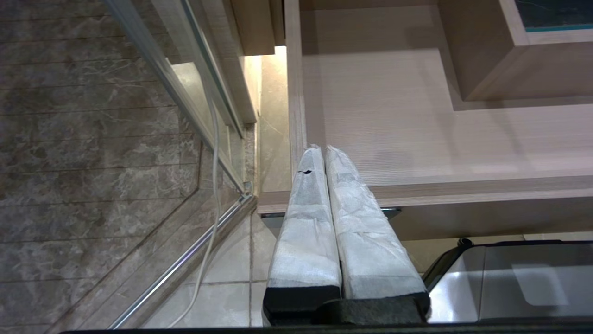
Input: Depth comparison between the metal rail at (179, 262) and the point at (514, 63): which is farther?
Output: the metal rail at (179, 262)
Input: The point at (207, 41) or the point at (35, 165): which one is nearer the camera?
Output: the point at (207, 41)
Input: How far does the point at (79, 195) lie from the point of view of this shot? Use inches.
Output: 26.4 in
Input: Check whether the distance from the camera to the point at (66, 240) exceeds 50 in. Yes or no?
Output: no
